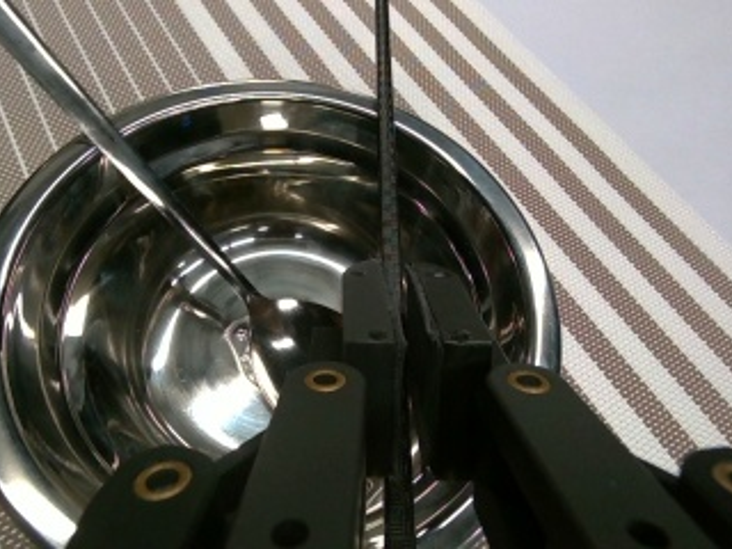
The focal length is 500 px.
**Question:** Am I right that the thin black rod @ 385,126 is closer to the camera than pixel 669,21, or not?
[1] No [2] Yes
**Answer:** [2] Yes

